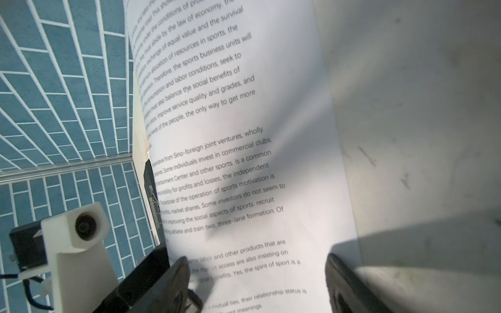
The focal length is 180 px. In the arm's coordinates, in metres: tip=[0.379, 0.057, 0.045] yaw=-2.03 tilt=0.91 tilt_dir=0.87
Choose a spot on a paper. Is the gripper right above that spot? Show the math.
Paper: at (230, 72)
Going straight down, the gripper lands at: (265, 254)
Offset right in the image ≈ -0.028 m
Offset up in the image ≈ 0.092 m
Image right, in the arm's axes = (cos(yaw), sin(yaw)) = (cos(-2.03), sin(-2.03)) = (-0.443, -0.896)
Image up, in the arm's axes = (-sin(yaw), cos(yaw)) = (0.896, -0.443)
Move = offset right * image right + offset up * image up = -0.028 * (-0.443, -0.896) + 0.092 * (0.896, -0.443) = (0.095, -0.016) m
New position = tip + move = (0.379, 0.057) + (0.095, -0.016) = (0.474, 0.041) m
Distance to move = sqrt(0.095^2 + (-0.016)^2) = 0.096 m
Lined up (within 0.02 m)? 0.096 >= 0.02, so no
